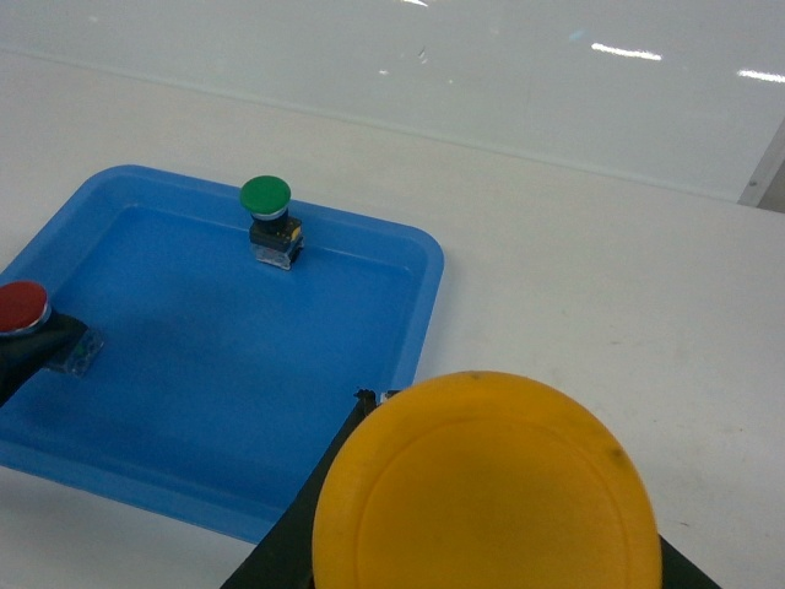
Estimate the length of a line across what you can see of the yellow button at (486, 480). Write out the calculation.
Real size ≈ 4.2 cm
Edge pixels: (325, 480), (642, 480)
Apparent size = 642 - 325 = 317 px
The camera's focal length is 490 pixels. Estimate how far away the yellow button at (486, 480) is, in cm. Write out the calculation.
Distance = focal length × real size / apparent size = 490 × 4.2 / 317 = 6.5 cm
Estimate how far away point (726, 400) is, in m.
0.38
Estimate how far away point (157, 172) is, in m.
0.44
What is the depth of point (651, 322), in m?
0.41
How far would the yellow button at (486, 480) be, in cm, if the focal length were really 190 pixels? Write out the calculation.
Distance = focal length × real size / apparent size = 190 × 4.2 / 317 = 2.5 cm
